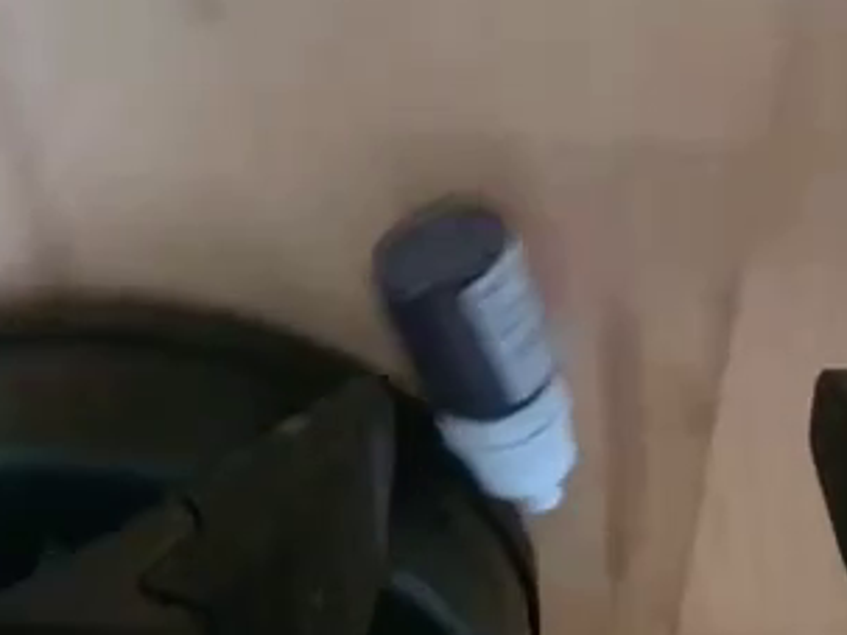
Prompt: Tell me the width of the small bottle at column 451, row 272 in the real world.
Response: 0.018 m

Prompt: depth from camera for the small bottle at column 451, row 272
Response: 0.107 m

